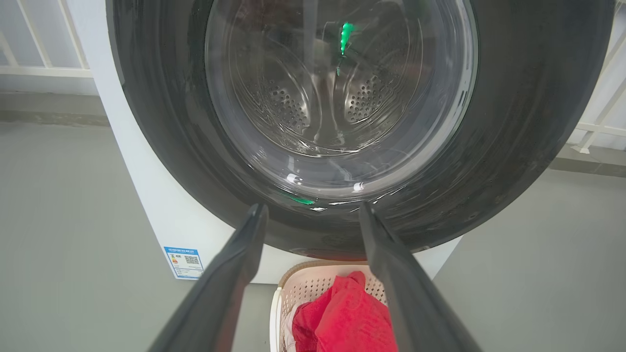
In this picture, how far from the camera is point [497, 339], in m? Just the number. 0.556
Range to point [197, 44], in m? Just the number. 0.281
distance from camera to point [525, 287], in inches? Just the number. 26.9
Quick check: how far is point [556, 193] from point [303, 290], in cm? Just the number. 135.8
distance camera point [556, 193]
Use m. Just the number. 1.116
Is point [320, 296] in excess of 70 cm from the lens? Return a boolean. false
